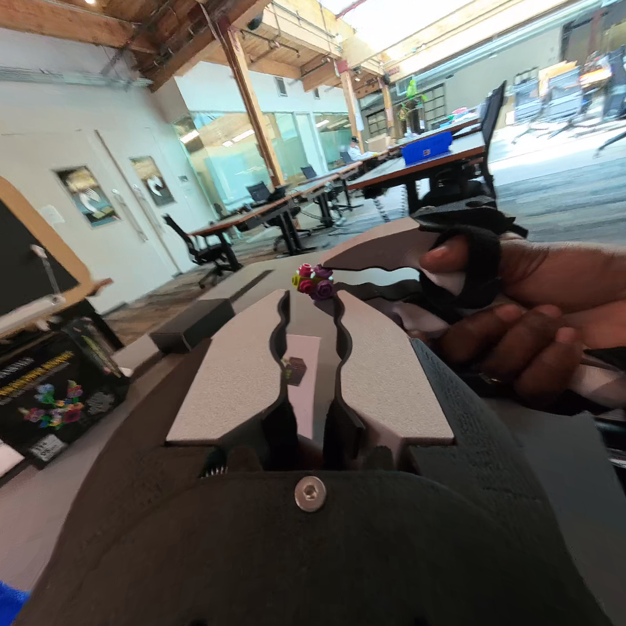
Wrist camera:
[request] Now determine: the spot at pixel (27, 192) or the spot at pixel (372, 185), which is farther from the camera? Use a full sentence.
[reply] Looking at the spot at pixel (27, 192) and the spot at pixel (372, 185), the one further back is the spot at pixel (27, 192).
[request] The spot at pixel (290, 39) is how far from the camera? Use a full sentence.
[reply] The camera is separated from the spot at pixel (290, 39) by 4.62 m.
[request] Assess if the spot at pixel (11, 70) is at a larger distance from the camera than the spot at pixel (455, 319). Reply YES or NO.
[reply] YES
